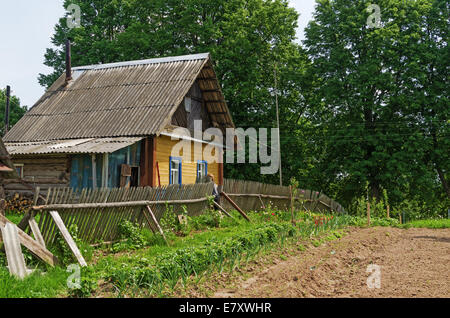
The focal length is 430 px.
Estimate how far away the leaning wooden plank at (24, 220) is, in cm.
687.9
